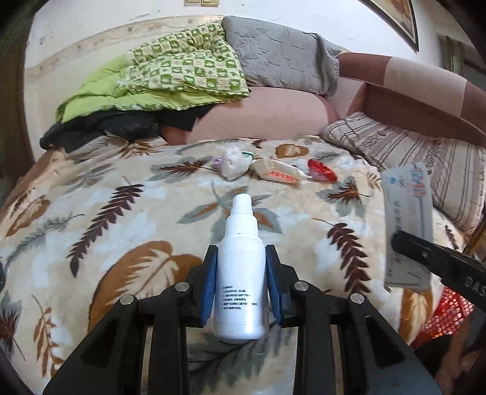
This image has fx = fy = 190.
Question: Edge to edge, how wide is the white spray bottle?
Answer: The white spray bottle: about 2.7 centimeters.

Question: What distance is the red wrapper from the camera at?
Answer: Depth: 38.7 centimeters.

Question: Measure how far the white spray bottle at (x=241, y=273) and the leaf-patterned blanket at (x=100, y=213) are from each other.
Answer: ~28.5 centimeters

Question: Depth to the white spray bottle, please.
Answer: Roughly 9.2 centimeters.

Question: Determine the distance from the crumpled white tissue wad at (x=232, y=166) to the red wrapper at (x=322, y=173).
Answer: approx 20.1 centimeters

